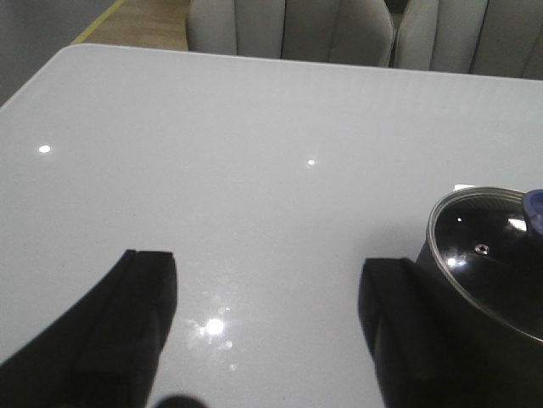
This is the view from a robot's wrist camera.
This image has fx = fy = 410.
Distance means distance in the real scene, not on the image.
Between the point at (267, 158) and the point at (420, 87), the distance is 379 millimetres.
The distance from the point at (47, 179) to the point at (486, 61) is 1074 millimetres.
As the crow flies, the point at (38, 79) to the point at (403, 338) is 768 millimetres.
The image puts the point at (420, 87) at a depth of 785 millimetres.
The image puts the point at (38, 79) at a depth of 697 millimetres.
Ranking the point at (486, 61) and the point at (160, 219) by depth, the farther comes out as the point at (486, 61).
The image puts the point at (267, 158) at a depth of 581 millimetres.
